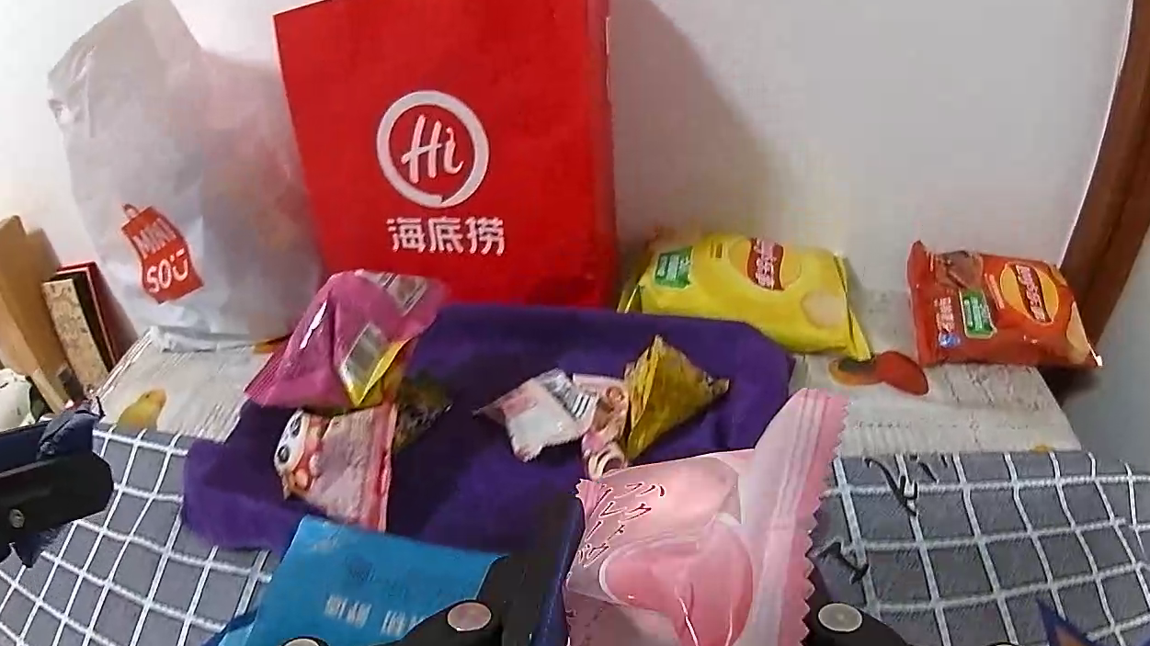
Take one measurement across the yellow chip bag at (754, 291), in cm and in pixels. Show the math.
True span ~ 16.2 cm
Endpoints: (641, 272), (849, 307)
Apparent span = sqrt((849 - 641)**2 + (307 - 272)**2) = 211 px
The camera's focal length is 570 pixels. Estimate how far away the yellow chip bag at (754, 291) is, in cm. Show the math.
Depth = focal length * true span / apparent span = 570 * 16.2 / 211 = 43.8 cm
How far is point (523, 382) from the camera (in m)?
0.38
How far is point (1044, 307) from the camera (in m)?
0.41
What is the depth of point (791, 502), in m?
0.08
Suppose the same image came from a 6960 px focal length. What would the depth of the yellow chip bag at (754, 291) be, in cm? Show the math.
Depth = focal length * true span / apparent span = 6960 * 16.2 / 211 = 534.4 cm
